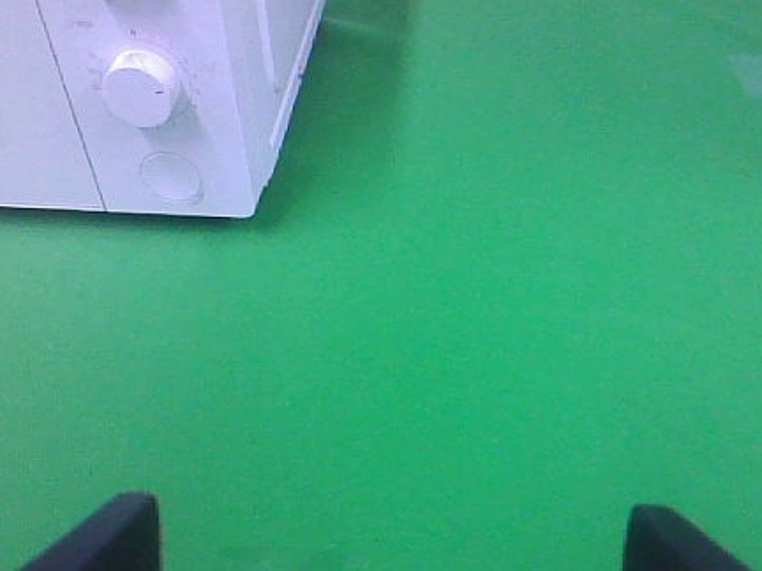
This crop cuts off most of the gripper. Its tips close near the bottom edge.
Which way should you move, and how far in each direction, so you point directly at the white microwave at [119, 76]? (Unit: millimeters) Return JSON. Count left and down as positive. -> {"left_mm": 133, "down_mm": -33}
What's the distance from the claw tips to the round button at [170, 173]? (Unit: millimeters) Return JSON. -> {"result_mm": 424}
